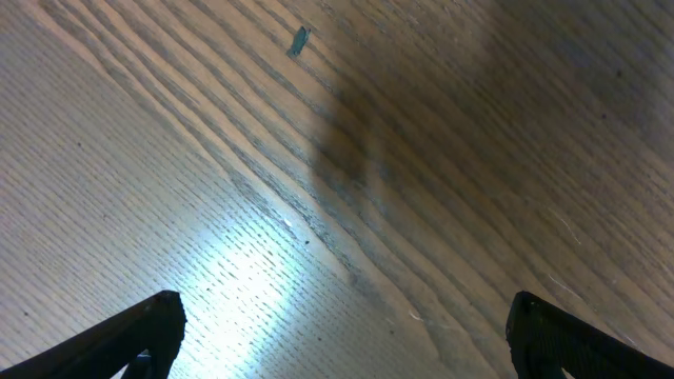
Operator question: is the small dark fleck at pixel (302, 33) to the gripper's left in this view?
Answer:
Yes.
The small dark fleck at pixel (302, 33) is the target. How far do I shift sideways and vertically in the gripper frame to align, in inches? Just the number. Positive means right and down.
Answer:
[-0.7, -2.7]
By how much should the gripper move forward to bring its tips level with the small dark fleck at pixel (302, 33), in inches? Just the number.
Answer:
4.3
